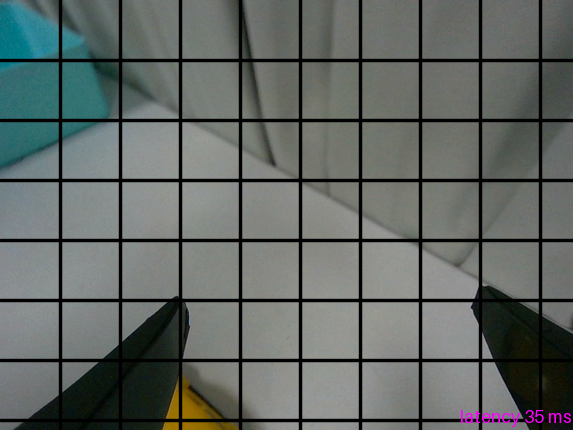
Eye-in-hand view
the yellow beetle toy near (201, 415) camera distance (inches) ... 9.9
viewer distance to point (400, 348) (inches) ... 11.2
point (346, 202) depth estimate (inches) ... 14.7
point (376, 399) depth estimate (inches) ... 10.3
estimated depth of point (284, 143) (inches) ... 14.6
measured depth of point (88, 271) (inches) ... 13.9
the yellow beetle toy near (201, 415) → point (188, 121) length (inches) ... 14.8
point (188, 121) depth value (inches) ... 19.5
